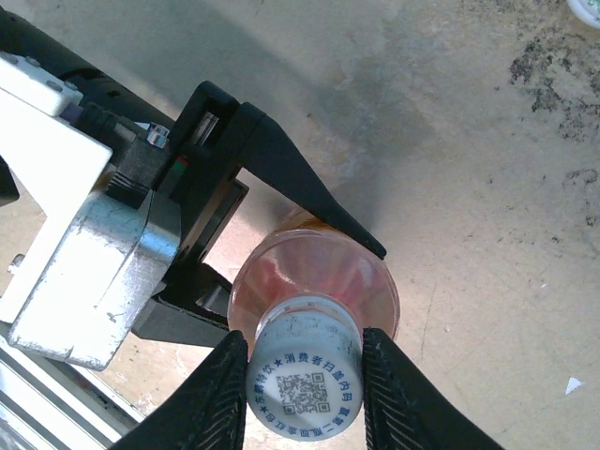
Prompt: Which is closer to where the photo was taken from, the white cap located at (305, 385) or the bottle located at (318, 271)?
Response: the white cap

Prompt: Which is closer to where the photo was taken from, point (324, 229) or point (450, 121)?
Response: point (324, 229)

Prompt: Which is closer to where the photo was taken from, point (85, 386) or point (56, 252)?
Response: point (56, 252)

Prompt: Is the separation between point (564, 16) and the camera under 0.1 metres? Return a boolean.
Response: false

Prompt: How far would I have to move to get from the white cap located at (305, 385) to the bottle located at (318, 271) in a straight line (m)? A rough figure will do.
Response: 0.05 metres

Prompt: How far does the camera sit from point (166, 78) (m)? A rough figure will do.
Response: 0.28 metres

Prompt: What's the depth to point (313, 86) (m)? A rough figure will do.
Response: 0.27 metres

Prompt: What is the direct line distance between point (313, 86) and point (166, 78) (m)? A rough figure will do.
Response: 0.11 metres

